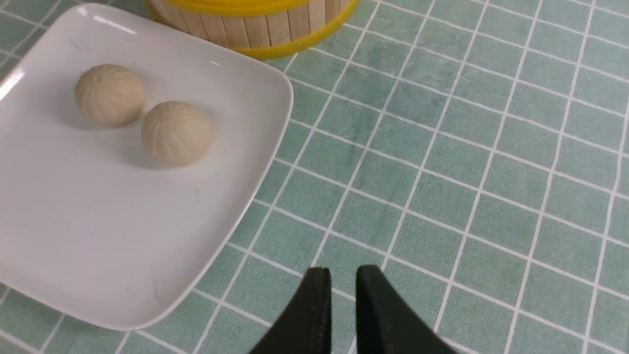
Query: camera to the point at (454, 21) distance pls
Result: Roughly 44.5 centimeters.
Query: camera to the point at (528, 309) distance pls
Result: Roughly 32.0 centimeters.
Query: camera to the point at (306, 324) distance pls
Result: Roughly 8.5 centimeters.
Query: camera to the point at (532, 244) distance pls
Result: Roughly 34.2 centimeters.
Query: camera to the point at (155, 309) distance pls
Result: Roughly 30.7 centimeters.
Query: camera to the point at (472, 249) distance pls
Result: Roughly 34.1 centimeters.
